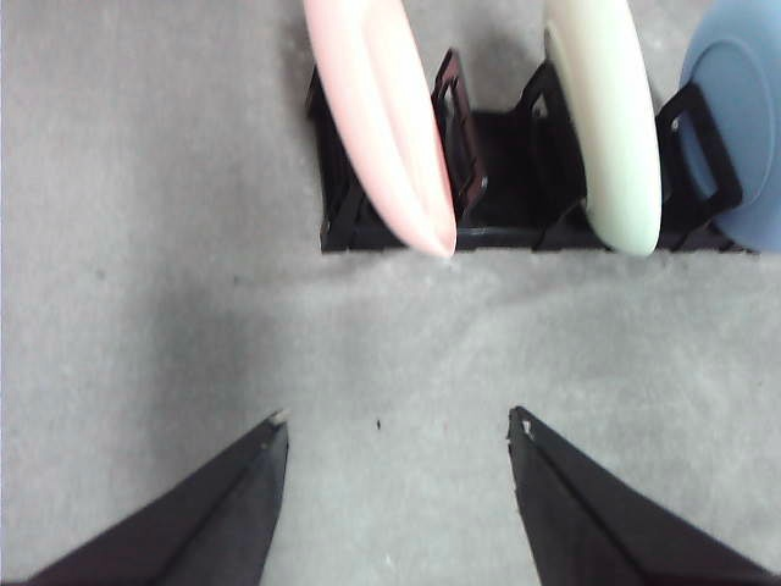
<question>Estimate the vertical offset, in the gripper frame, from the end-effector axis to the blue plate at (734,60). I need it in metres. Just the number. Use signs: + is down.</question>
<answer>-0.088</answer>
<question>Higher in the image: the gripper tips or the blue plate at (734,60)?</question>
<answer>the blue plate at (734,60)</answer>
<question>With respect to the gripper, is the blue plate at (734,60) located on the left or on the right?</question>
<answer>right</answer>
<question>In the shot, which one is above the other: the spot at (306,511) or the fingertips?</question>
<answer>the fingertips</answer>
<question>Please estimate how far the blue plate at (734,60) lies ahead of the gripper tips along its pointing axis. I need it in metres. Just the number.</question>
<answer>0.307</answer>
